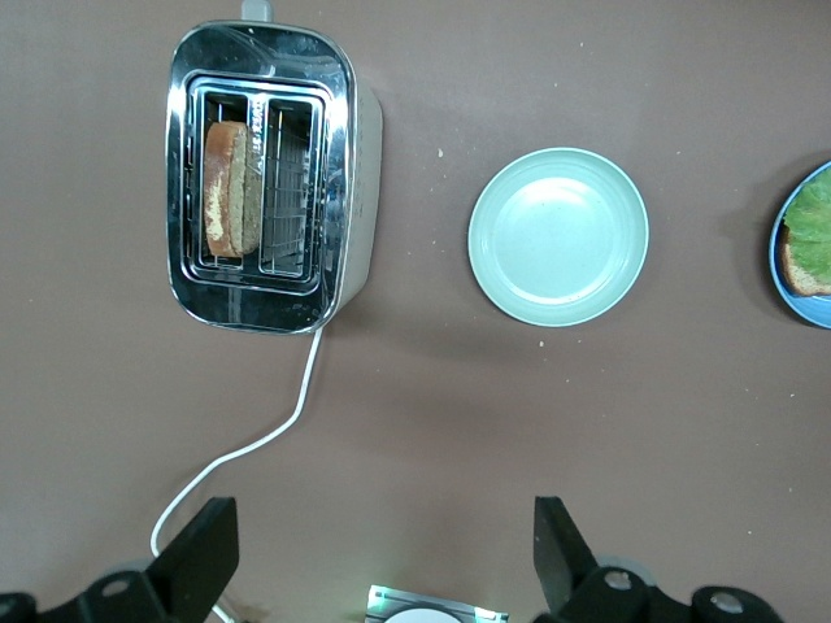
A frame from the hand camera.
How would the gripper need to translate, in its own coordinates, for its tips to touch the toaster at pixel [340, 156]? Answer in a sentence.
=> You'd move 0.053 m left, 0.168 m up and 0.249 m forward.
